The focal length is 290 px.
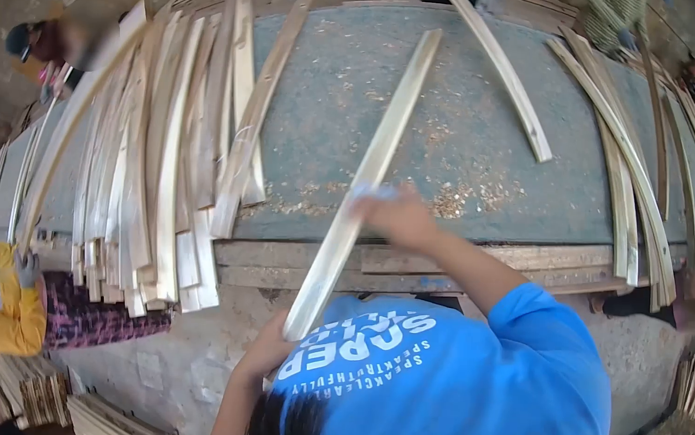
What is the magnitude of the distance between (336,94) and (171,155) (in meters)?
0.456

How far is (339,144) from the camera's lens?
66.5 cm

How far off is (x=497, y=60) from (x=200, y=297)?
0.962m

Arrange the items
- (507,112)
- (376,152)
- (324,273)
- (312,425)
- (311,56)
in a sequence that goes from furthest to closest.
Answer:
(311,56) → (507,112) → (376,152) → (324,273) → (312,425)

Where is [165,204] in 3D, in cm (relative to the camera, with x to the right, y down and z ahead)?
(-43.5, -3.8, 58.8)

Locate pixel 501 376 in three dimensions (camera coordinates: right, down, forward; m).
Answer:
(0.132, 0.130, 0.187)

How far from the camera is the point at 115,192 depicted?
0.587m

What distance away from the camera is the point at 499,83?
0.685 metres

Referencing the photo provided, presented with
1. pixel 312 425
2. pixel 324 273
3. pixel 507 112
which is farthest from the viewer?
pixel 507 112

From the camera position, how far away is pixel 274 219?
0.635m

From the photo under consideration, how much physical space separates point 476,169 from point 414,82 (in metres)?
0.249

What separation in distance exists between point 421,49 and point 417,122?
0.226 metres

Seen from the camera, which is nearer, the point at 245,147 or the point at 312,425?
the point at 312,425

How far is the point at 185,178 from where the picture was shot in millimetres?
627

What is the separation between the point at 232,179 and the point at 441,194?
48.2cm

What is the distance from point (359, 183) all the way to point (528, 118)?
50.0 centimetres

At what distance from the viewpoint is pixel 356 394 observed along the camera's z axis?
217 mm

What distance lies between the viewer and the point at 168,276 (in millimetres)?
547

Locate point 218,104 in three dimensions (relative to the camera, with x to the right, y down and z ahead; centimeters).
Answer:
(-35.5, -32.4, 70.2)

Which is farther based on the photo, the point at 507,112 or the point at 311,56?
the point at 311,56

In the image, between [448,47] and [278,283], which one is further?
[448,47]

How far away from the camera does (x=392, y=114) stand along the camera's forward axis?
22.65 inches

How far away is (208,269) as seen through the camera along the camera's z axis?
1.978ft
